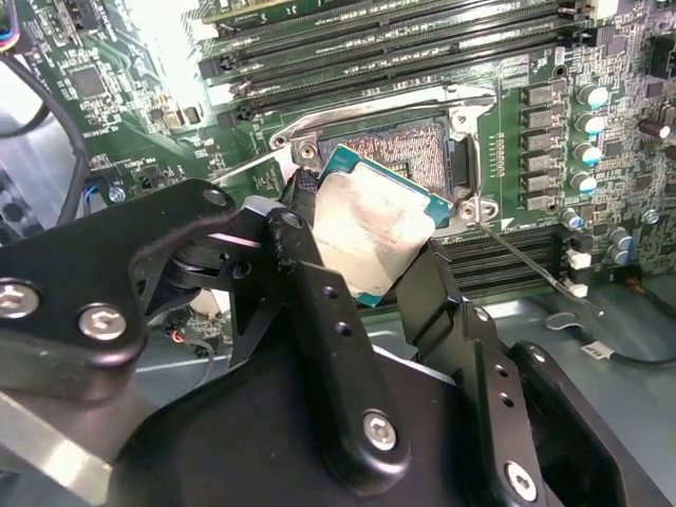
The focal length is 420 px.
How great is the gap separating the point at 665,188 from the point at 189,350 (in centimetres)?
28.2

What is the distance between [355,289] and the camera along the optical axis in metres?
0.158

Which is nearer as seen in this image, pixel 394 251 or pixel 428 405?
pixel 428 405

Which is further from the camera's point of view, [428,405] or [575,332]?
[575,332]

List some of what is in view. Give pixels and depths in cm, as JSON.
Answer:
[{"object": "cpu", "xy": [372, 230], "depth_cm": 14.4}]

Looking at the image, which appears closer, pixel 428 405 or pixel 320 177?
pixel 428 405

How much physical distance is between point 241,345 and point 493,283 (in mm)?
176

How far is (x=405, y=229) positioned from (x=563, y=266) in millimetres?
121

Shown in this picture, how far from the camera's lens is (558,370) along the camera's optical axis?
0.353ft

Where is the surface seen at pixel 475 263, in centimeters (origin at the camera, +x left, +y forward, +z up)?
(-7.6, 22.9, -0.7)

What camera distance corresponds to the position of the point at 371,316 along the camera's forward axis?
0.248m

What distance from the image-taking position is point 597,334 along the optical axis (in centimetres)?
21.4

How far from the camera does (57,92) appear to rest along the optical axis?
0.603ft

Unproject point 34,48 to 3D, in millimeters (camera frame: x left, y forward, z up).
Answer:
(126, 174, 85)

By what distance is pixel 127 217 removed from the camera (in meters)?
0.081

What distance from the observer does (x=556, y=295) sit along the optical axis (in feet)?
0.792

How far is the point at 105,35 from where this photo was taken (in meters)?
0.172

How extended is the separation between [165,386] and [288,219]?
7.39 inches
